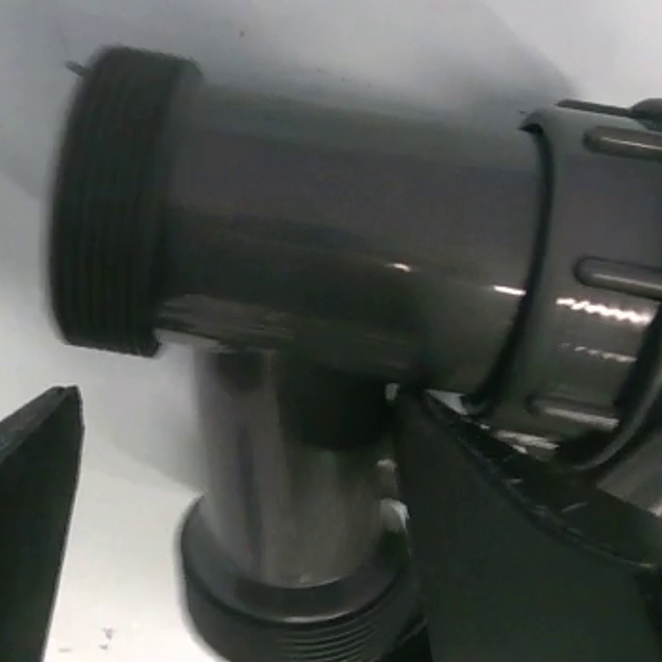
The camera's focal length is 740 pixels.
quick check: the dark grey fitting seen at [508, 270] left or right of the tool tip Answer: The answer is right.
